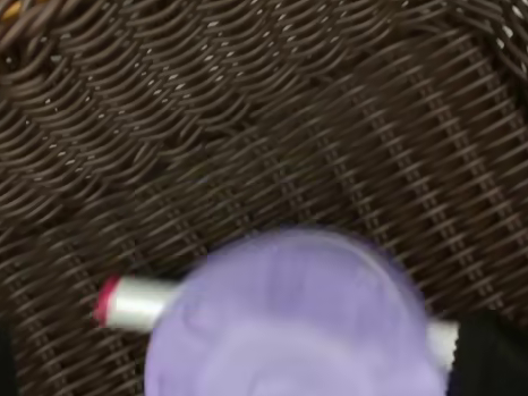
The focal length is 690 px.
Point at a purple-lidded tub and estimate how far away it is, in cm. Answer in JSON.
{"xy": [294, 335], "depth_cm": 18.1}
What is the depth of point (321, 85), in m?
0.268
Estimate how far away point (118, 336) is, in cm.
26.0
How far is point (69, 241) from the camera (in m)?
0.271
